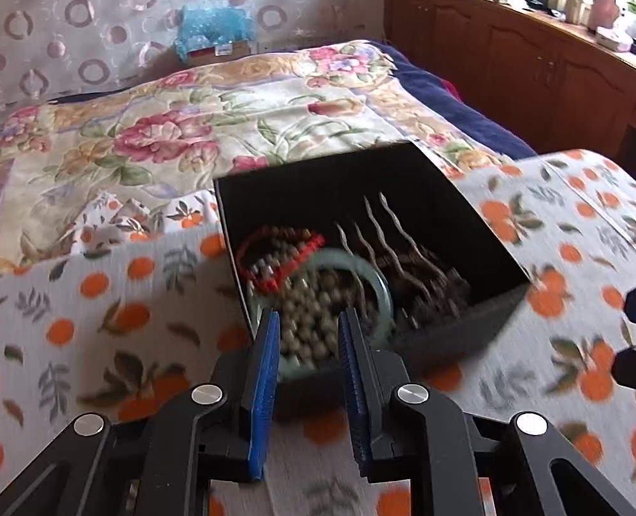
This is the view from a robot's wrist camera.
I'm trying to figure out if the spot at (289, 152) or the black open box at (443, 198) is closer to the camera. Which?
black open box at (443, 198)

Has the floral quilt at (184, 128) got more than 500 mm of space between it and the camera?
yes

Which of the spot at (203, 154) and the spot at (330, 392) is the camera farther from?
spot at (203, 154)

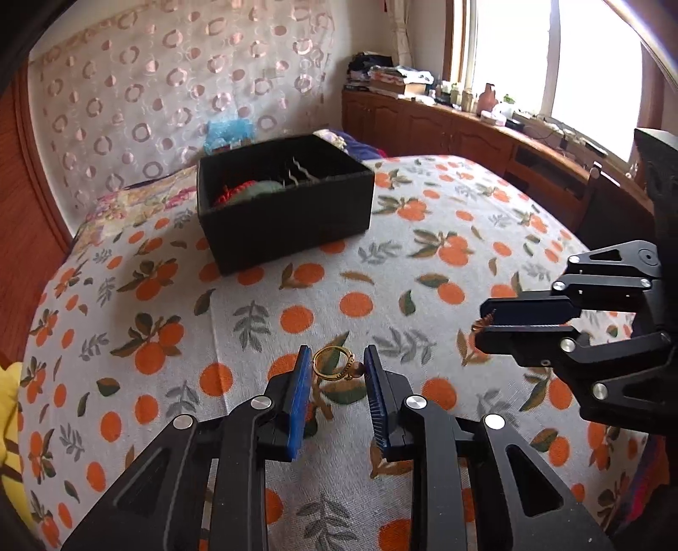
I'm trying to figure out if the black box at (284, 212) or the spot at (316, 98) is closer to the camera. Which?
black box at (284, 212)

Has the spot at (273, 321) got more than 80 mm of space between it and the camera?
yes

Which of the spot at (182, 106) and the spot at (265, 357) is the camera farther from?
spot at (182, 106)

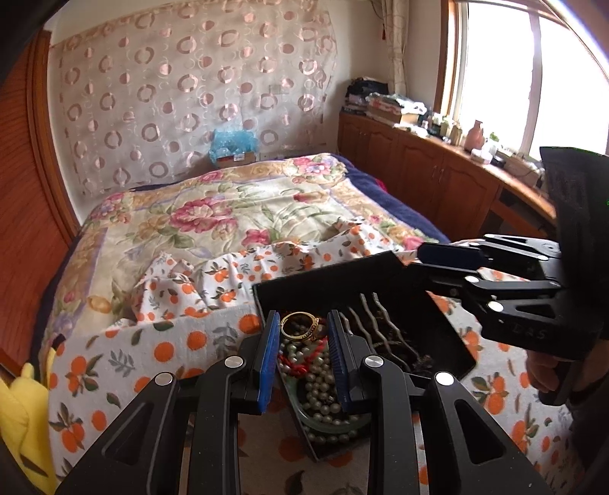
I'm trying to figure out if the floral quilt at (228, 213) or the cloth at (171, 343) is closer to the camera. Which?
cloth

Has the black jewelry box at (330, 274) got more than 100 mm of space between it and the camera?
yes

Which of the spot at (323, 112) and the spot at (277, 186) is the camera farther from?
spot at (323, 112)

